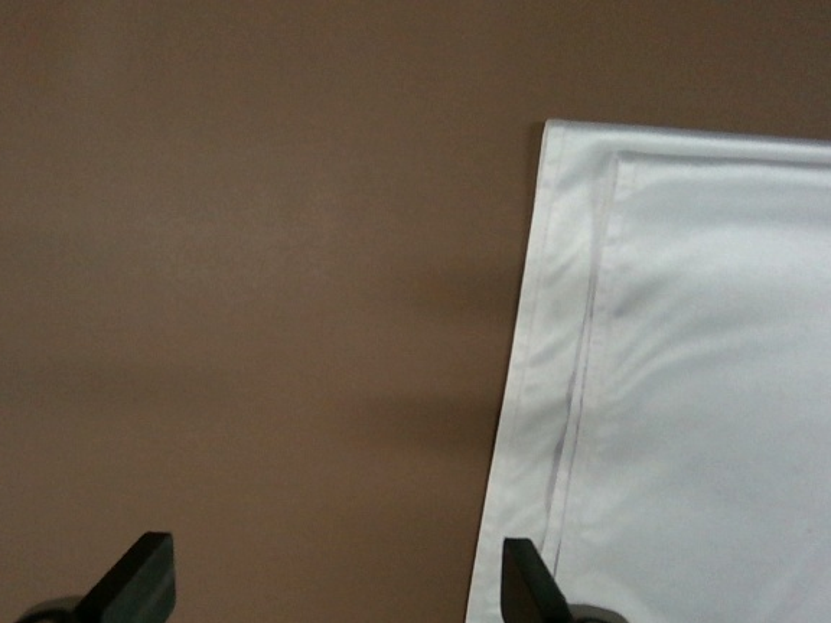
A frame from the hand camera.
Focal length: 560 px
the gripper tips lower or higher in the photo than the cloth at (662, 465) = lower
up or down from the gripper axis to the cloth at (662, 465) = down
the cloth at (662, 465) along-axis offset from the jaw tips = 20.7 cm
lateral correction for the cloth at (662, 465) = right by 20.4 cm
